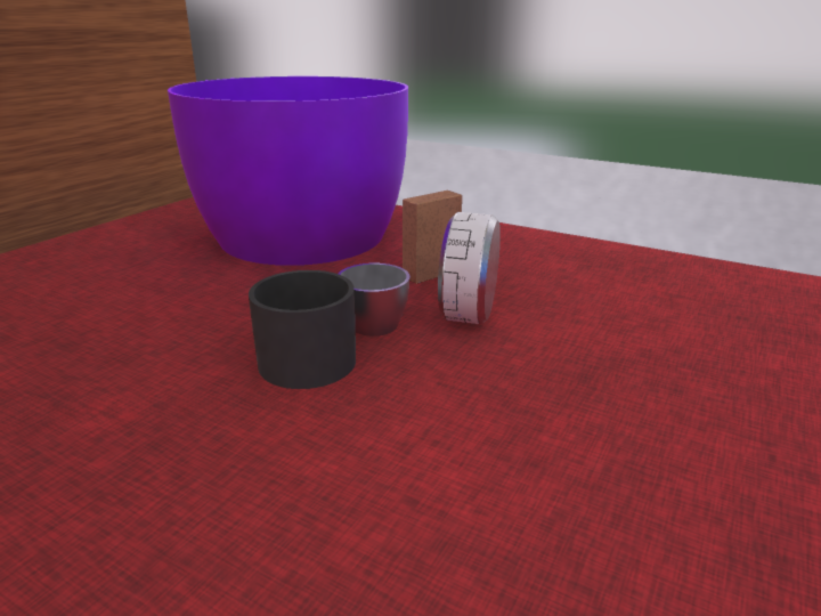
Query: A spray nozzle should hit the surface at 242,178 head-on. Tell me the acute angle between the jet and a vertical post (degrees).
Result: 84 degrees.
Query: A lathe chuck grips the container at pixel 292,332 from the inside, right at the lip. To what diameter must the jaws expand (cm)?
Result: 6 centimeters.
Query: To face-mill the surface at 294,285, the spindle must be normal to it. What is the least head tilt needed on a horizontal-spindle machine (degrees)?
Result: 0 degrees.
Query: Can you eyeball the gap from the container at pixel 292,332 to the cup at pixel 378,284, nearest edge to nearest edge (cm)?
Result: 1 centimeter.
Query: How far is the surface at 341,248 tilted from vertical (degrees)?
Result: 25 degrees.
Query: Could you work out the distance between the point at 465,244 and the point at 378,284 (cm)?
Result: 9 centimeters.
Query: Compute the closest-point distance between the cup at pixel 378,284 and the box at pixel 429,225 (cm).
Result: 6 centimeters.
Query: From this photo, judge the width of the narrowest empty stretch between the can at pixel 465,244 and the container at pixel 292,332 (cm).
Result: 7 centimeters.
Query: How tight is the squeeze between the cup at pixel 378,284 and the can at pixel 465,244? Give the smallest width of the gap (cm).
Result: 2 centimeters.
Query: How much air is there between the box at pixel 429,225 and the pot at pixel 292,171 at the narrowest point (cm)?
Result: 5 centimeters.
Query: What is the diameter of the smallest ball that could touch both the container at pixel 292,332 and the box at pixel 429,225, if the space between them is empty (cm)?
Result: 12 centimeters.
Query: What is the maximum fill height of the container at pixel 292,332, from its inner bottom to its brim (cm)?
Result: 5 centimeters.
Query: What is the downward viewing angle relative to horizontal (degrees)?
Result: 26 degrees.
